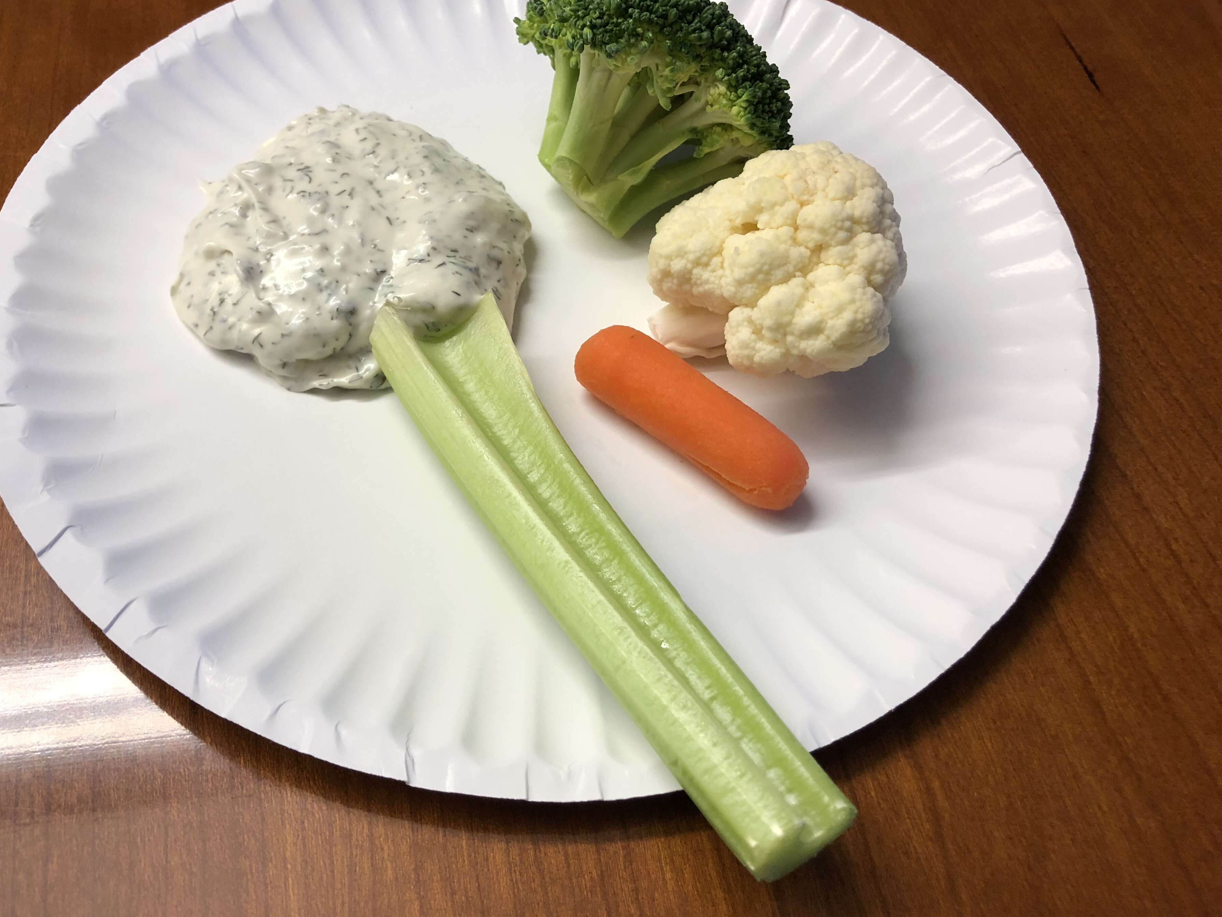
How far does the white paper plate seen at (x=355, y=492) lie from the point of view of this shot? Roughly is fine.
22 centimetres.
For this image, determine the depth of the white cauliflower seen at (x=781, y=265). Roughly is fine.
22 centimetres.
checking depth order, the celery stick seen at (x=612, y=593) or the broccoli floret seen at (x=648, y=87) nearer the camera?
The celery stick.
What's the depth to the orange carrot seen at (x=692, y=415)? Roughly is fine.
23 centimetres.
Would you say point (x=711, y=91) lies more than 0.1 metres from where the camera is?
Yes.
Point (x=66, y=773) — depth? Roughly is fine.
20 centimetres.
